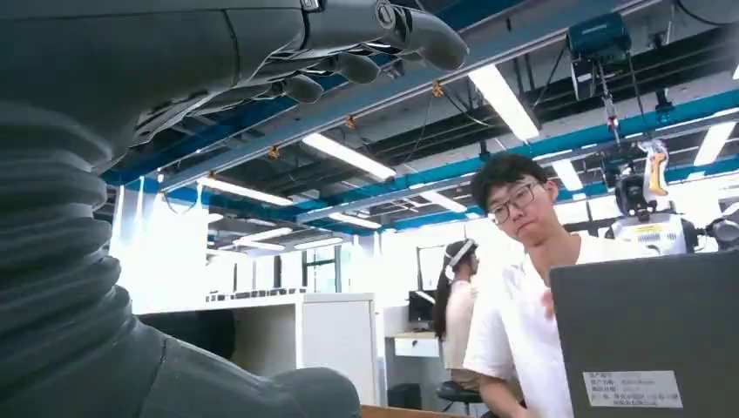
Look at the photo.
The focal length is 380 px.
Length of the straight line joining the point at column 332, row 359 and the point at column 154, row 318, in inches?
I get 14.3 in.
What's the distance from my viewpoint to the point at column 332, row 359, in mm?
Its depth is about 648 mm.
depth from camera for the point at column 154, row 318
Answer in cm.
Depth: 72.0 cm.
